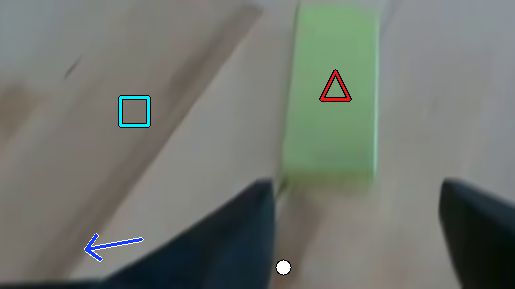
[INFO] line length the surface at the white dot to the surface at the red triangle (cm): 6
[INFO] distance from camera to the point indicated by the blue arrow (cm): 14
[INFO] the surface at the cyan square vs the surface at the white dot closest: surface at the white dot
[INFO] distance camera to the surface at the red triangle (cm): 14
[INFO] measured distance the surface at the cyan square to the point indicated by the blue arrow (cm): 5
